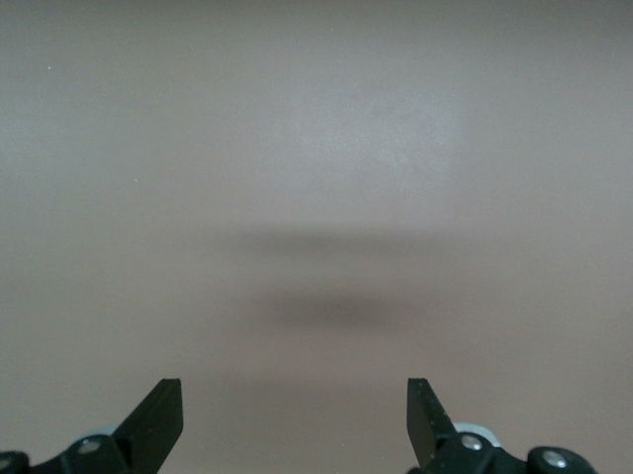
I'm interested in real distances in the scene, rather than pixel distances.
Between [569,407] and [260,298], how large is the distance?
1.335 ft

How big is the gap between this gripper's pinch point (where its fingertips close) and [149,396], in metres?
0.059

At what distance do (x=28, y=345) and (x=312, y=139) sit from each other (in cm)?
48.4

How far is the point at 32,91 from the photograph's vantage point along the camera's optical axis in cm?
47.2

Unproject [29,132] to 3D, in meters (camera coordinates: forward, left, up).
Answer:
(0.481, 0.368, 0.138)

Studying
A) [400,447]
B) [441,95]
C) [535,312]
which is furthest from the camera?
[400,447]

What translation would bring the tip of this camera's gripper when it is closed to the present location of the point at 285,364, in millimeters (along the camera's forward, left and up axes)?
(333, 34, -98)

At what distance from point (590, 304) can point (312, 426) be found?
377 mm

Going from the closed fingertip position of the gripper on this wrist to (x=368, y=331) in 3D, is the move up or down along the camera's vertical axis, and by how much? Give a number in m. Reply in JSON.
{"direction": "down", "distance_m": 0.050}

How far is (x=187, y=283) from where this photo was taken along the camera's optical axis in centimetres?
49.4

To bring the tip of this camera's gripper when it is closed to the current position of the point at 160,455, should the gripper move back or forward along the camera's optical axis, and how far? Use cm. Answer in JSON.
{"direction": "back", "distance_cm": 3.3}

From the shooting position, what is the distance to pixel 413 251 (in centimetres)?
45.9

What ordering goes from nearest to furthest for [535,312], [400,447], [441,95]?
[441,95], [535,312], [400,447]

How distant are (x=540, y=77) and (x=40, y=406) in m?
0.775

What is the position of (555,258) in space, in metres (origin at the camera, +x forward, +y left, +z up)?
(0.445, -0.276, -0.020)

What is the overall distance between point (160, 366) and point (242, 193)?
0.865 ft

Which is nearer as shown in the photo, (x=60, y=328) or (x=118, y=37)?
(x=118, y=37)

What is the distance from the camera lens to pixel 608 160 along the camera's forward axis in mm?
423

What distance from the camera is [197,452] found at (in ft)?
1.741

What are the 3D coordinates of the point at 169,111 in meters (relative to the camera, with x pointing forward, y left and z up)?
(0.461, 0.181, 0.158)

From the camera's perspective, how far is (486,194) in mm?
441

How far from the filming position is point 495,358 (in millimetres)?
470

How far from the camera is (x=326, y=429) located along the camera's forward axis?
506 millimetres

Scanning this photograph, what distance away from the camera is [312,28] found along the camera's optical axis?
0.430m

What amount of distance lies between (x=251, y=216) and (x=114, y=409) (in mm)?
342

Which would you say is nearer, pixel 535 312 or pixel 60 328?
pixel 535 312

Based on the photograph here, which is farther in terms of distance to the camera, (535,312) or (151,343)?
(151,343)
